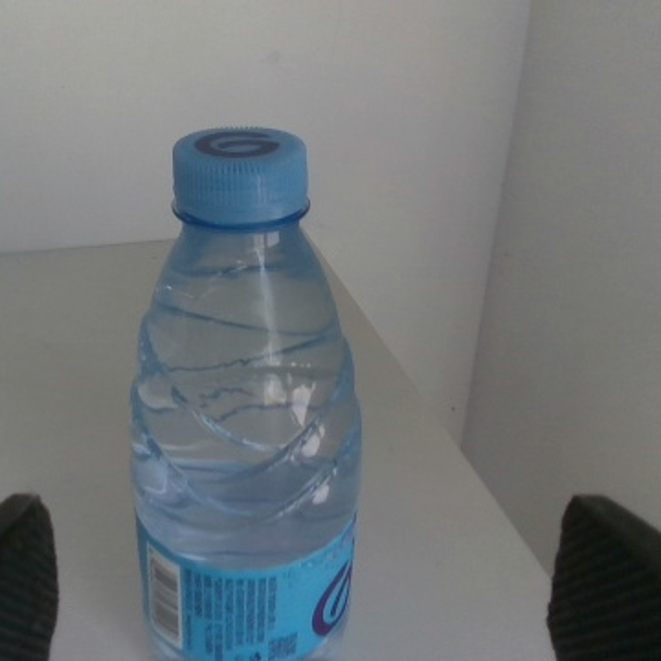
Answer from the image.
> Which way must you shift to be aligned with the bottle at pixel [245, 401]: left or right?
left
> What's the camera depth reading for the bottle at pixel [245, 401], in millimeters?
198 mm
> Question for the scene: gripper goes 200 mm ahead in its facing direction — is the ribbed blue cap at pixel [239, 166] still beyond it? (Y/N)
N
> Are the gripper and the ribbed blue cap at pixel [239, 166] aligned to within 20 mm? (Y/N)
N
